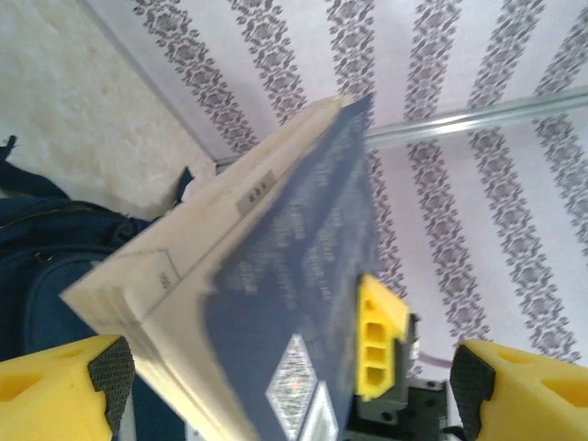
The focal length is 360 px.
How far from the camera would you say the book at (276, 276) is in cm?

13 cm

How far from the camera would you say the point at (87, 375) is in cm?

8 cm

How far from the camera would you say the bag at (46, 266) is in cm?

25 cm

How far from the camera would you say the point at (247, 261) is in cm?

11 cm

